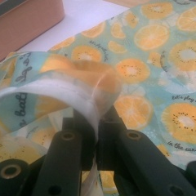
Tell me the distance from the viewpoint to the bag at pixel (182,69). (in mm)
236 millimeters

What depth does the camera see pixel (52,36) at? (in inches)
13.3 inches

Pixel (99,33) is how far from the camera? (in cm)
29.1 centimeters

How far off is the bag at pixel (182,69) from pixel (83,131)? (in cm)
19.6 centimeters

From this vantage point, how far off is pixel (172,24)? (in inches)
10.7 inches

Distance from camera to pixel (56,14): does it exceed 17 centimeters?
yes

